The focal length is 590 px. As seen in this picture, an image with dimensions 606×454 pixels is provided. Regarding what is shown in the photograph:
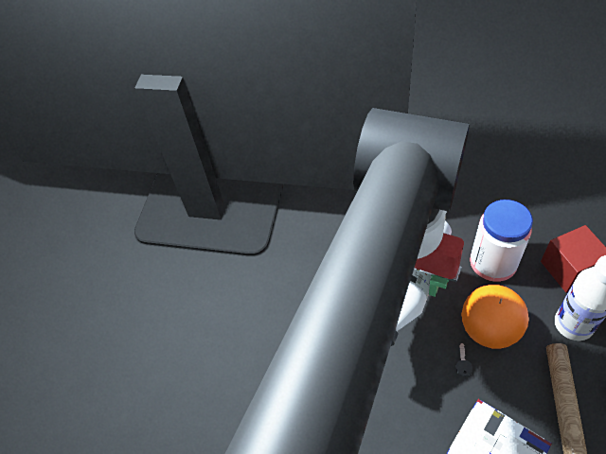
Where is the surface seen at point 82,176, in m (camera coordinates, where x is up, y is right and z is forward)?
(0.089, -0.385, 1.025)

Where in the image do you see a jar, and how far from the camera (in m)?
(501,239), 0.757 m

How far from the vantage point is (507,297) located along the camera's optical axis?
74.5cm

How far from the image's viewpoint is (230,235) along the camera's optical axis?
912mm

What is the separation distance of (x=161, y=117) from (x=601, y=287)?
0.567 m

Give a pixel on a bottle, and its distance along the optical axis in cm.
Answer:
(591, 299), 70.0 cm

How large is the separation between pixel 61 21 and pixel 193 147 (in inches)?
8.61

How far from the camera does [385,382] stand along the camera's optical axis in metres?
0.770

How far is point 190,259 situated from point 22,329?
0.265 m

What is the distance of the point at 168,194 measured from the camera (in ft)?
3.187

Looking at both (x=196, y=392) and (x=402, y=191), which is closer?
(x=402, y=191)

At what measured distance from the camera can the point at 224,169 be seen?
0.867 meters

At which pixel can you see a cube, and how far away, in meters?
[573,255], 0.789 meters

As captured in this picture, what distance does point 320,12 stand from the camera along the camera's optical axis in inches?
24.29

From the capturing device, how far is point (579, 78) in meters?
1.052

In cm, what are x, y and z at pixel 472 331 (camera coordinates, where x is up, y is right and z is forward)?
(-13.2, 21.3, 75.4)

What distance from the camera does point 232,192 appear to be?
96.2cm

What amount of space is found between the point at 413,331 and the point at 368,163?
0.373 meters

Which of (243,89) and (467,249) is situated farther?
(467,249)

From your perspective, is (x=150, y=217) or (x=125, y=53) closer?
(x=125, y=53)
